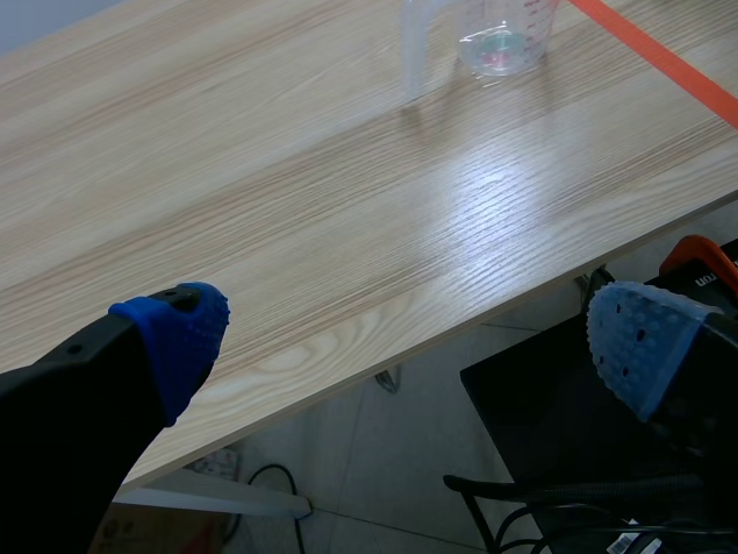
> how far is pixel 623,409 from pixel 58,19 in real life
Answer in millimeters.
944 millimetres.
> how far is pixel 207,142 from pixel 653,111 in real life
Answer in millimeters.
371 millimetres.
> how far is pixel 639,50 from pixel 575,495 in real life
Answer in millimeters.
381 millimetres.
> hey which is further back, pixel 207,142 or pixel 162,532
Pixel 162,532.
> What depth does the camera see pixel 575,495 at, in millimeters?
403 millimetres.
